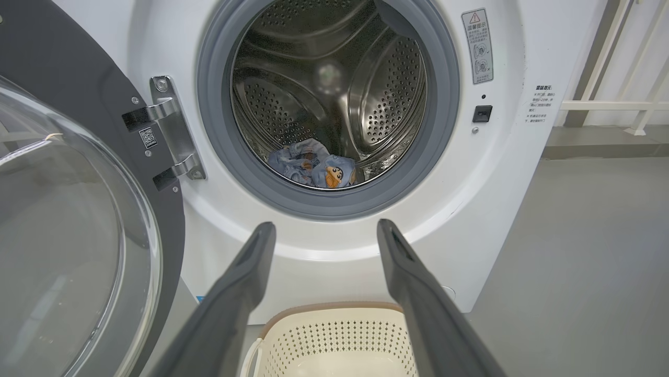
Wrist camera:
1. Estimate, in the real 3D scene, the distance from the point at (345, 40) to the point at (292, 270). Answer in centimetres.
It's about 45.8 cm.
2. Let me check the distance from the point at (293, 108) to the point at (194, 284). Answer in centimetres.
It comes to 42.5 cm.
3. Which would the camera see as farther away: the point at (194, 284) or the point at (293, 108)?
I think the point at (293, 108).
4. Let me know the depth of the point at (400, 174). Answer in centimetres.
The depth is 37.9 cm.
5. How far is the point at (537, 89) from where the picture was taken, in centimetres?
Somewhere near 28.0 cm.
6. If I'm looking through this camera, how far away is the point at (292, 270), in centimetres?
Roughly 43.9 cm.
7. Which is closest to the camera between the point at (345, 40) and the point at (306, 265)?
The point at (306, 265) is nearer the lens.
